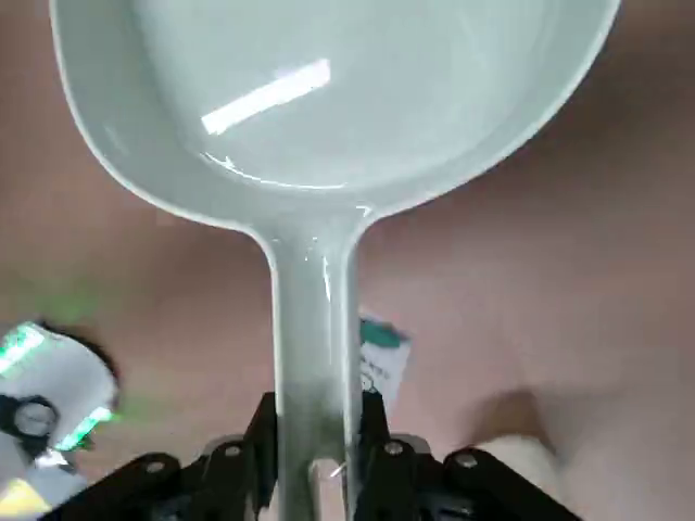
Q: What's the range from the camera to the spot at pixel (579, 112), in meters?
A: 0.372 meters
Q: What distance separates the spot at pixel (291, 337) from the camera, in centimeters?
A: 13.5 centimeters
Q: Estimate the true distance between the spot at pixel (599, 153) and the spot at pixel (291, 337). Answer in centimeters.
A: 37.3 centimeters
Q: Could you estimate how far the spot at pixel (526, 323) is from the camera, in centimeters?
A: 47.4 centimeters
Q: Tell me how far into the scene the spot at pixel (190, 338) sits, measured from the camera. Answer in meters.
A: 0.576 meters
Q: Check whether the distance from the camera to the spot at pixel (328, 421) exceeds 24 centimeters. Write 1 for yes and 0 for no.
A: 0
